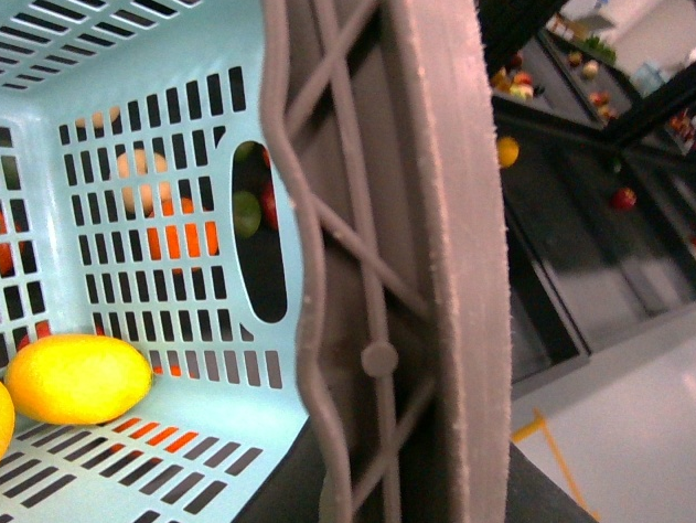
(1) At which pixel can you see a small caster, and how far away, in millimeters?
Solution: The camera can't see the small caster from here.
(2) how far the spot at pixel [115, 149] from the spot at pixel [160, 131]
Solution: 39 mm
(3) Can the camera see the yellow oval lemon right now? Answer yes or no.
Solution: yes
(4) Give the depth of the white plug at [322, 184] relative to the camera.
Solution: I can't see the white plug here.
